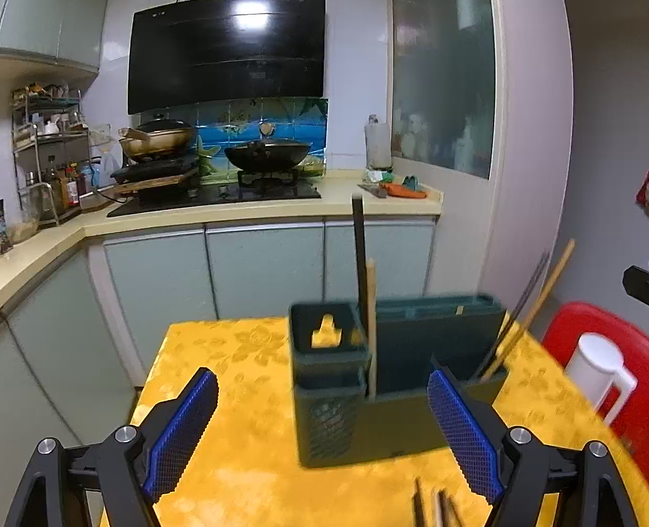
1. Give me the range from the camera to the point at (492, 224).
Approximately 726 mm.
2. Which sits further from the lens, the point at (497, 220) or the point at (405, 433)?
Farther: the point at (497, 220)
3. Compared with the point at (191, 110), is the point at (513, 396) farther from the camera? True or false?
false
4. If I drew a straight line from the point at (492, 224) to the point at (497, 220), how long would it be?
Estimated: 19 mm.
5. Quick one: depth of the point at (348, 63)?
Roughly 1229 mm.
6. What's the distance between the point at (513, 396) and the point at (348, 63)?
Looks like 1439 mm.
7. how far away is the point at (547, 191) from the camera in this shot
Roughly 714 mm.
